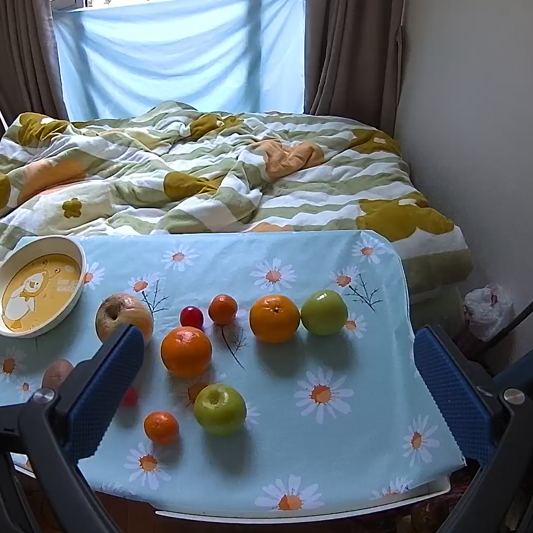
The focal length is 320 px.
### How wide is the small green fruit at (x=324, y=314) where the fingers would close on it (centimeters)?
approximately 5.2cm

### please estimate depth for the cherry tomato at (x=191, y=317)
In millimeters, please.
approximately 360mm

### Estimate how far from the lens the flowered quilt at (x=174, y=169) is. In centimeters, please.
approximately 91.2cm

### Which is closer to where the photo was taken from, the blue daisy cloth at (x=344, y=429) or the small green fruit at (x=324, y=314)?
the blue daisy cloth

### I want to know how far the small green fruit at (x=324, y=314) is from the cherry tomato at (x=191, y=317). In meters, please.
approximately 0.154m

